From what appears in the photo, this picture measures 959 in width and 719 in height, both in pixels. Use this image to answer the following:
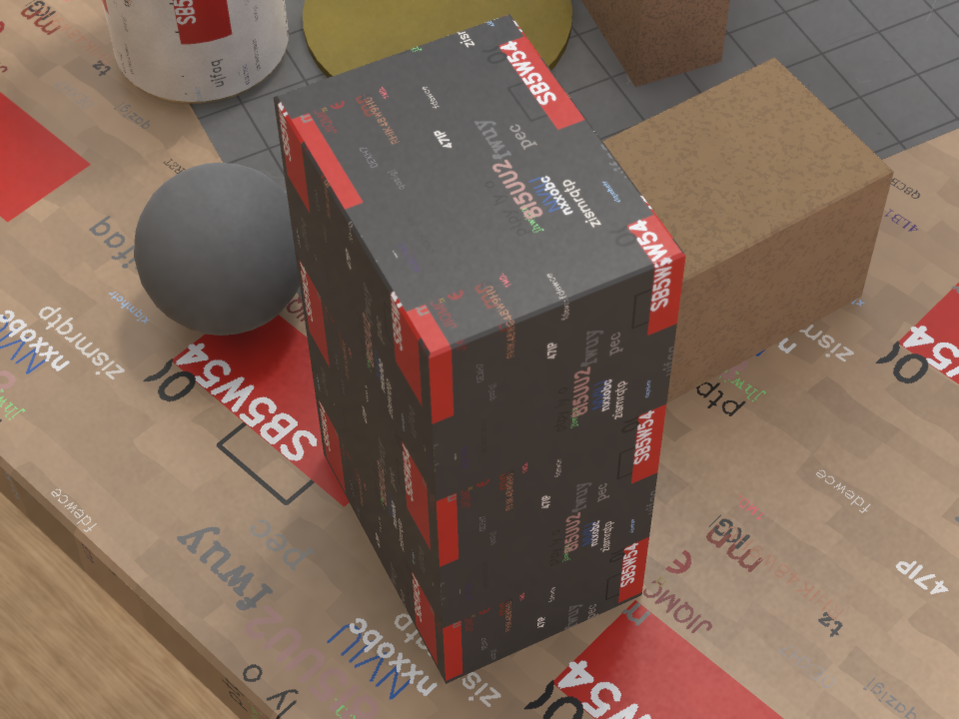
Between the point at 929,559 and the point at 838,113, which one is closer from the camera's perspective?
the point at 929,559

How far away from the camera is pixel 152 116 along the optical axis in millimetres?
677

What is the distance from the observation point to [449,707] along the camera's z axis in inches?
21.05

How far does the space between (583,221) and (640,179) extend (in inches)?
5.66

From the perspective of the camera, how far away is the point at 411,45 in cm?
69.1

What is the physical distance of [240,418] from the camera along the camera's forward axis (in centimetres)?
59.6

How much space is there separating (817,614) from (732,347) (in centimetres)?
9.4

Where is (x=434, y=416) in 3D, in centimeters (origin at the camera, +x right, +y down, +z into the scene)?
(-1.1, 1.3, 42.6)

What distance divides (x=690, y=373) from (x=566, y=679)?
0.112m

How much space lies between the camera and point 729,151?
576 mm

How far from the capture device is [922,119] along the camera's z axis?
0.672 m

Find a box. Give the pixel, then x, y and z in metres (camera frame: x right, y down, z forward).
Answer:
(481, 336), at (0.001, -0.005, 0.411)

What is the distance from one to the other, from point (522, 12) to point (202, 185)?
178mm

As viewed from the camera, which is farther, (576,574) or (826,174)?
(826,174)

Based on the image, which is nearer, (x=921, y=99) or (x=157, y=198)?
(x=157, y=198)

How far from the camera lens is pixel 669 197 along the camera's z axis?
0.565m

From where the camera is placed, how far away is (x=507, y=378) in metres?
0.429

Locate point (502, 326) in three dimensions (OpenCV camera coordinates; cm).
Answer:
(0.5, -0.8, 41.2)
